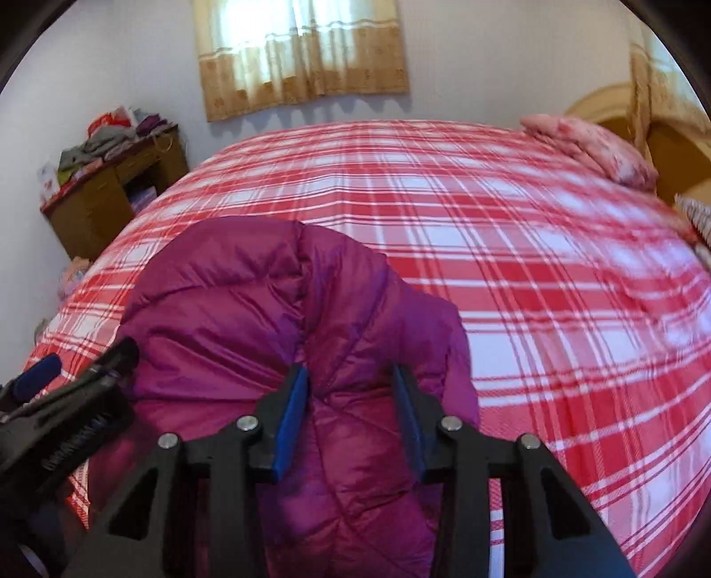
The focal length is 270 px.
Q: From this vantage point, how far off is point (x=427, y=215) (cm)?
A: Roughly 35.0 cm.
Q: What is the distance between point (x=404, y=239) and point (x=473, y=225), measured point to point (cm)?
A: I get 10.5 cm.
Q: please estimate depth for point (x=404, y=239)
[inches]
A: Roughly 12.2 in.
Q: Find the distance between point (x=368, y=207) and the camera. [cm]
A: It's about 37.2 cm away.
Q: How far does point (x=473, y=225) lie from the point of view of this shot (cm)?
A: About 32.6 cm.
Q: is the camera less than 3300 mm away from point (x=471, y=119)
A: yes
